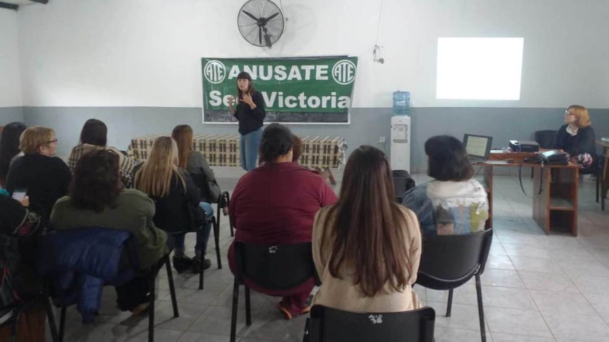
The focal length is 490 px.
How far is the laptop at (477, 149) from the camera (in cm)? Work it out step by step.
Opposite edges: (462, 142), (492, 142)
Actual size ≈ 25.3 cm
Apparent size = 492 − 462 = 30 px
Distance = focal length × actual size ÷ apparent size = 490 × 25.3 ÷ 30 = 413.2 cm
